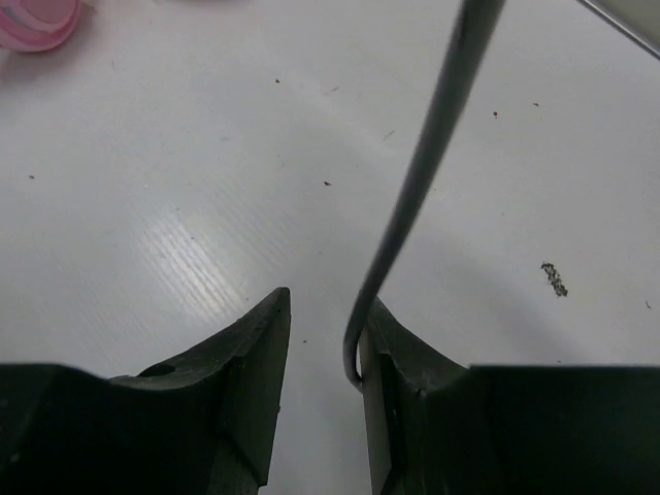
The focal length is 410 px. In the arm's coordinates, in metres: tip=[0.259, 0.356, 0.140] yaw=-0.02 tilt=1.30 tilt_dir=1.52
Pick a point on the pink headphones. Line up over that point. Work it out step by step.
Pink headphones: at (33, 25)
Going straight down, the gripper lands at: (309, 354)
Gap right in the picture ≈ -0.209 m
Gap up in the picture ≈ 0.218 m
Picture right, in the arm's axes = (cos(yaw), sin(yaw)) = (cos(-0.02), sin(-0.02)) = (1.000, -0.020)
Picture up, in the arm's axes = (-sin(yaw), cos(yaw)) = (0.020, 1.000)
Move = gap right * picture right + gap up * picture up = -0.209 * (1.000, -0.020) + 0.218 * (0.020, 1.000) = (-0.205, 0.222) m
Target = tip + move = (0.259, 0.356) + (-0.205, 0.222) = (0.054, 0.578) m
Distance to move = sqrt((-0.205)^2 + 0.222^2) = 0.302 m
Already lined up (within 0.02 m)? 0.302 >= 0.02, so no
